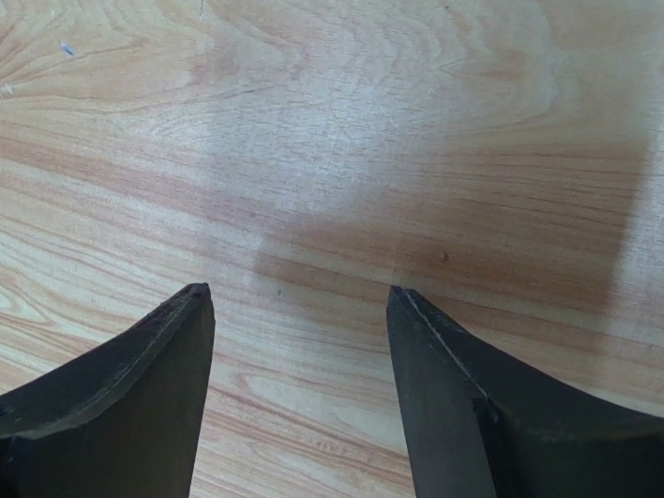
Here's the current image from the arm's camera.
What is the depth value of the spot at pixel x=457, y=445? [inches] 3.7 in
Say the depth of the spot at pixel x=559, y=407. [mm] 78 mm
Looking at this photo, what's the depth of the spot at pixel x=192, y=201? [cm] 16.7 cm
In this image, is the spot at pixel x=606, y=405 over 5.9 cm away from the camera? yes
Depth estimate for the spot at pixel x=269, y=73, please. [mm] 150 mm
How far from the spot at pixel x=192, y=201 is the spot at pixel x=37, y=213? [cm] 5.9 cm
